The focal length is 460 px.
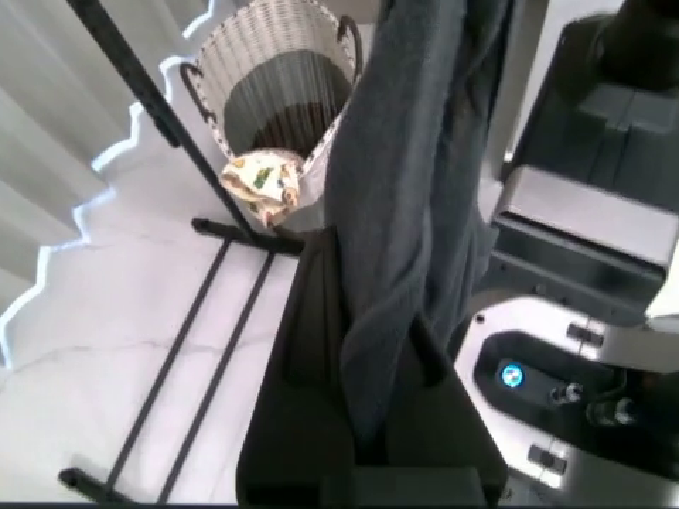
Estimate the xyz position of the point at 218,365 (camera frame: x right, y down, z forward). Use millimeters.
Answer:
(-296, 272, 1104)

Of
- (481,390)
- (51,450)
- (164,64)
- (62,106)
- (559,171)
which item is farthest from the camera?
(164,64)

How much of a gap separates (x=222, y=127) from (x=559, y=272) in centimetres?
74.1

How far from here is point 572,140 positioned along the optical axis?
1.471 feet

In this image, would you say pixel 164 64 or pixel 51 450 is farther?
pixel 164 64

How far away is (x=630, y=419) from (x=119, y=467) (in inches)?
42.07

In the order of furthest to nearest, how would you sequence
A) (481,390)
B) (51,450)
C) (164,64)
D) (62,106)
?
(164,64), (62,106), (51,450), (481,390)

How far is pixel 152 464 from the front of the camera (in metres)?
1.03

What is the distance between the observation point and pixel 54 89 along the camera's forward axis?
1.20 metres

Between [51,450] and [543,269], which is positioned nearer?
[543,269]

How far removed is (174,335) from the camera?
3.805 ft

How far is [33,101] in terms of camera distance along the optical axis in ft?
3.76

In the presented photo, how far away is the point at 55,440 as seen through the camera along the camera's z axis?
3.553 ft

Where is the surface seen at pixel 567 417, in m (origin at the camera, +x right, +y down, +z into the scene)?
(0.176, 0.127, 0.368)

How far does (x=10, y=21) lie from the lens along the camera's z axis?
1.04 m

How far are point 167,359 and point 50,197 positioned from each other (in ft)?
1.97

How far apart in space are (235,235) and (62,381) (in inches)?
23.42

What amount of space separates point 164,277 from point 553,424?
1092 millimetres

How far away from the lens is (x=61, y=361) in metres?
1.17

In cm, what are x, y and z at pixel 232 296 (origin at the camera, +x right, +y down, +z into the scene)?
(-27.8, 10.9, 118.3)

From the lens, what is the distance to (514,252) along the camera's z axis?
440 millimetres

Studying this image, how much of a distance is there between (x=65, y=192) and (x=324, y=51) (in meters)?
0.87

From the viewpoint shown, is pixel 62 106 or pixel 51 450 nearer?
pixel 51 450
